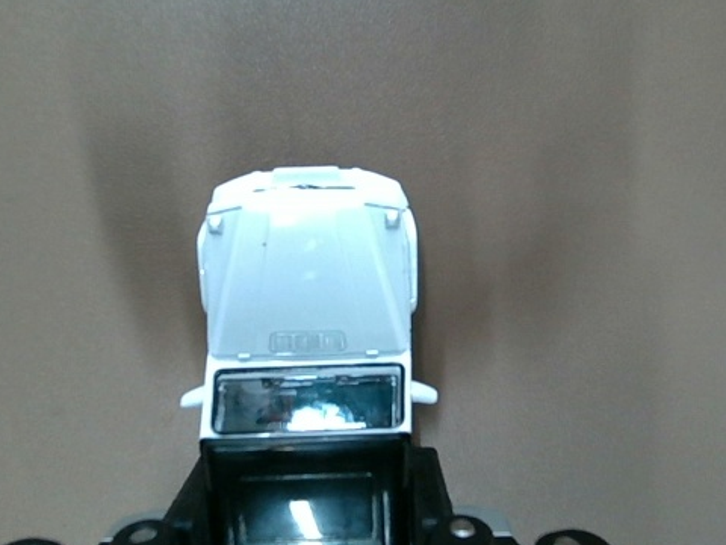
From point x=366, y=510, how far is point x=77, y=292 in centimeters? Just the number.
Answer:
9.7
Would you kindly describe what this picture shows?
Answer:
A white toy vehicle with side mirrors and a dark windshield is seen from above at a black gripper, against a plain brownish surface.
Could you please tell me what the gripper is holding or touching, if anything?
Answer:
A white toy vehicle
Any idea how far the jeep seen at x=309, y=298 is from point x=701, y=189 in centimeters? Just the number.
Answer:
11.1
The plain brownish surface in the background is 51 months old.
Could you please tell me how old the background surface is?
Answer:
The background surface is 51 months old.
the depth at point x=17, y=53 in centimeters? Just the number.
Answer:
14.3
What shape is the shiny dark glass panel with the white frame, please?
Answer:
The glass panel is roughly rectangular.
